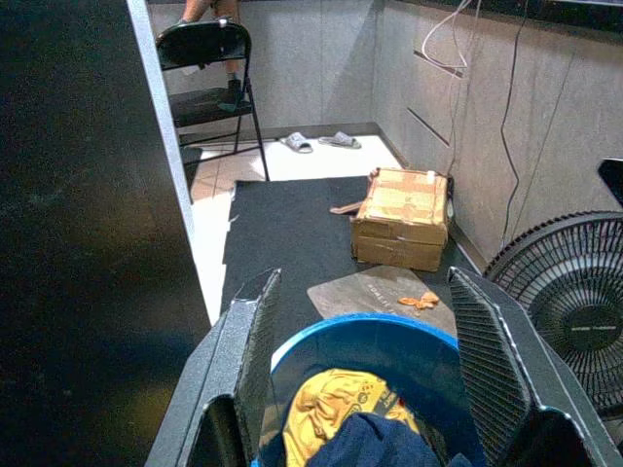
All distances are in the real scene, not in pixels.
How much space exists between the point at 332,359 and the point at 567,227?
363mm

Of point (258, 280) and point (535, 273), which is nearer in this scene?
point (258, 280)

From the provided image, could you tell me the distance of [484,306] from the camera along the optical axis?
0.284 feet

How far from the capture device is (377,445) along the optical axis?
45.5 cm

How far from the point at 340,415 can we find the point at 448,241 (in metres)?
1.050

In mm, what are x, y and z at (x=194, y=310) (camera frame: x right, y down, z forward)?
(-108, 68, 356)

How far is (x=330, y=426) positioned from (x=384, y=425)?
0.075 m

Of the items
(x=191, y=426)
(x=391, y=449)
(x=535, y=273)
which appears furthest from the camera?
(x=535, y=273)

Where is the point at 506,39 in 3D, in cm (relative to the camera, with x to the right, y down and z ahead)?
(50.9, -51.8, 104.9)

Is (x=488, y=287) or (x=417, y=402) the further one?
(x=417, y=402)

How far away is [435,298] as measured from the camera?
1214 mm

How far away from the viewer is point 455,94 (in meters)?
1.343

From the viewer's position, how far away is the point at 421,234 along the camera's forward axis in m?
1.233

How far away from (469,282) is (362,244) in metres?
1.212

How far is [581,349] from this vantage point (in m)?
0.579

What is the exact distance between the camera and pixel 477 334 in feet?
0.298

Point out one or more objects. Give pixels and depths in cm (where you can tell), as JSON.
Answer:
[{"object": "flat grey sheet", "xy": [376, 293], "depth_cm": 123.4}, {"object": "folding chair", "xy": [206, 43]}]

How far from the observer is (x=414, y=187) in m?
1.367
